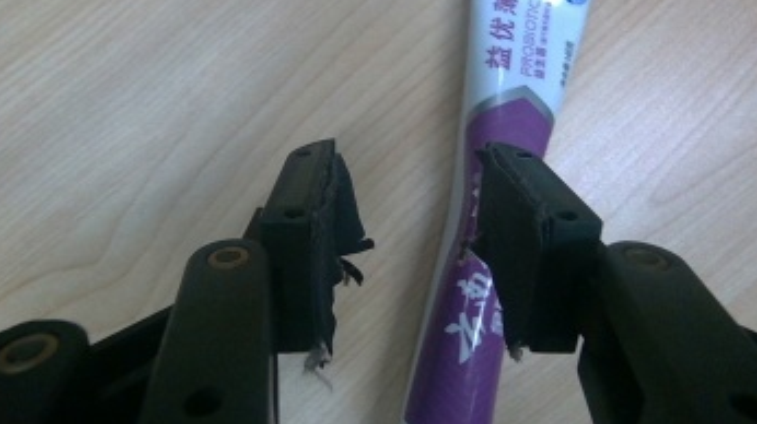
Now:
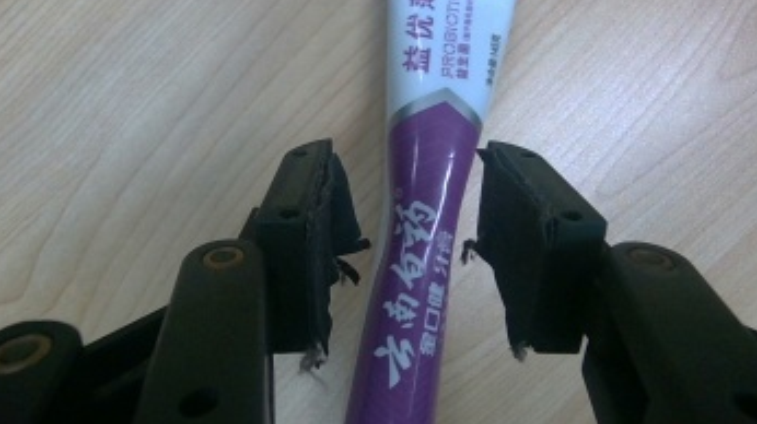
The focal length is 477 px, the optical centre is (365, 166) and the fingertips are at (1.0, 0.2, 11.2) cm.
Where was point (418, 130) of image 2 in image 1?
[497, 122]
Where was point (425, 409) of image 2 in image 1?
[489, 390]
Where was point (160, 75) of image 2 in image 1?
[250, 61]
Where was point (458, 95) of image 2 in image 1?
[535, 92]
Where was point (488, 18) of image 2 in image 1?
[563, 26]
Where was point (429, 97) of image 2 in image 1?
[509, 92]
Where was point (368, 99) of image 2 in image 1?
[444, 94]
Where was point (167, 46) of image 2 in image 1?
[259, 36]
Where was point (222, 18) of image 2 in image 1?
[311, 13]
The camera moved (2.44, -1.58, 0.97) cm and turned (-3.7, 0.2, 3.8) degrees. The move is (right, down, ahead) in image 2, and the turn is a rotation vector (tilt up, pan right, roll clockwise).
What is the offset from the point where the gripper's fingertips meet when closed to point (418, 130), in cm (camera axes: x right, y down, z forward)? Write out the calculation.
Match in image 1: (497, 122)
Lens distortion: small
Corrected for the turn = (497, 122) rotated by (3.7, -0.2, -3.8) degrees = (492, 82)
Disparity in x = 492 − 418 = 74 px
Pixels from centre = 492 − 365 = 127 px
Depth = (focal length × move right − pixels from centre × move ahead) ÷ disparity = (477 × 2.44 − 127 × 0.97) ÷ 74 = (1163.88 − 123.19) ÷ 74 = 1040.69 ÷ 74 = 14.1 cm
Right of the camera = (x − centre x) × depth ÷ focal length = (418 − 365) × 14.1 ÷ 477 = 1.6 cm
Down from the camera = (y − centre y) × depth ÷ focal length = (130 − 166) × 14.1 ÷ 477 = -1.1 cm
Offset = (right, down, depth) − fingertips = (1.6, -1.1, 14.1) − (1.0, 0.2, 11.2) = (0.6, -1.3, 2.9) cm
Would the fingertips close on that exact spot? no
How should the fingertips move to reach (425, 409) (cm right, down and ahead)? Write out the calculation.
Match in image 1: (489, 390)
Lens distortion: small
Corrected for the turn = (489, 390) rotated by (3.7, -0.2, -3.8) degrees = (497, 345)
Disparity in x = 497 − 425 = 72 px
Pixels from centre = 497 − 365 = 132 px
Depth = (focal length × move right − pixels from centre × move ahead) ÷ disparity = (477 × 2.44 − 132 × 0.97) ÷ 72 = (1163.88 − 128.04) ÷ 72 = 1035.84 ÷ 72 = 14.4 cm
Right of the camera = (x − centre x) × depth ÷ focal length = (425 − 365) × 14.4 ÷ 477 = 1.8 cm
Down from the camera = (y − centre y) × depth ÷ focal length = (409 − 166) × 14.4 ÷ 477 = 7.3 cm
Offset = (right, down, depth) − fingertips = (1.8, 7.3, 14.4) − (1.0, 0.2, 11.2) = (0.8, 7.1, 3.2) cm
Would the fingertips close on that exact spot? no
